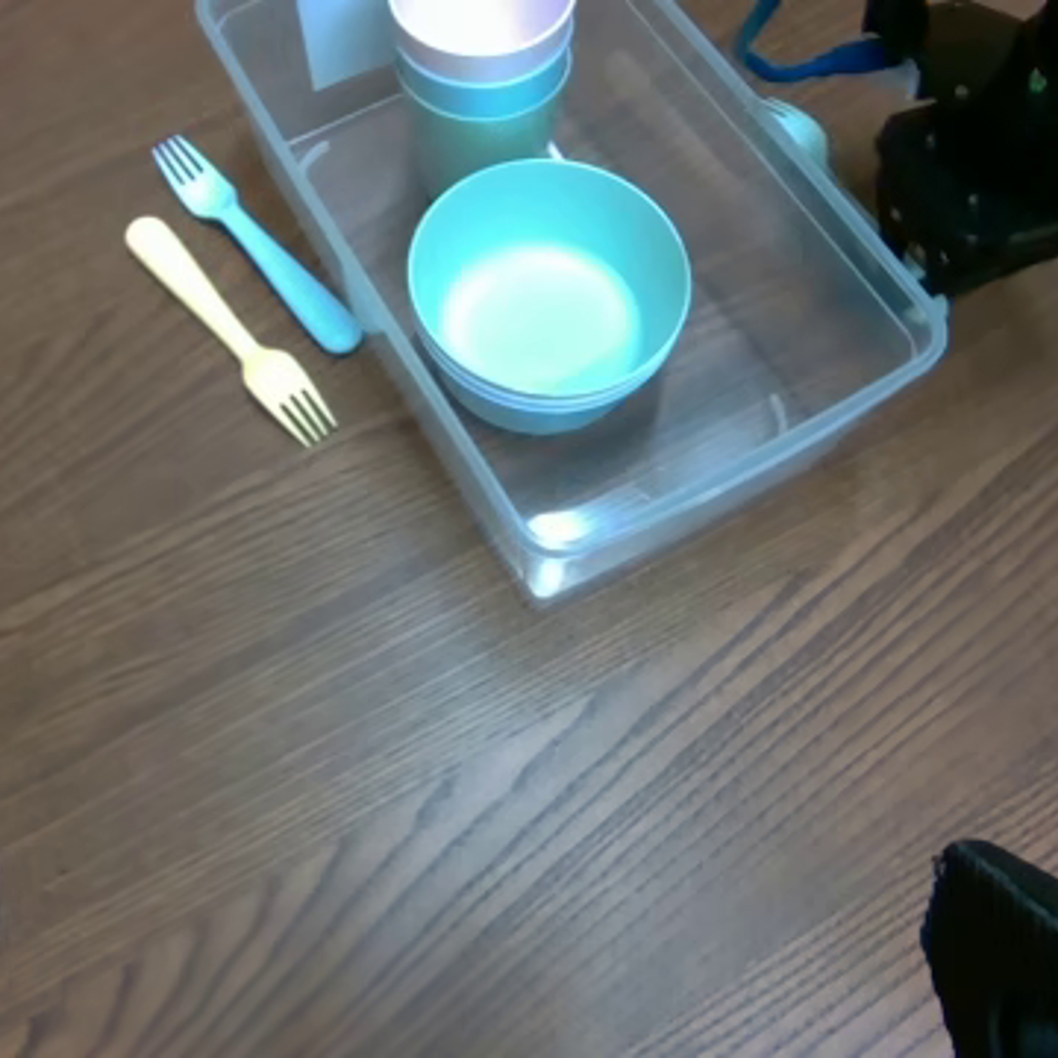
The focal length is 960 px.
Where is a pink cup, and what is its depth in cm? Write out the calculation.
Location: (483, 42)
Endpoints: (398, 42), (565, 42)
Span in pixels = 565 − 398 = 167 px
True span ≈ 6.8 cm
Depth = focal length × true span / span in pixels = 960 × 6.8 / 167 = 39.1 cm
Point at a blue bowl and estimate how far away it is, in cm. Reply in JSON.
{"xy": [551, 263], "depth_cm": 45.6}
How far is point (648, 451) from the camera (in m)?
0.444
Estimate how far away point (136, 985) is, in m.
0.366
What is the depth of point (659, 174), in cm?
47.9
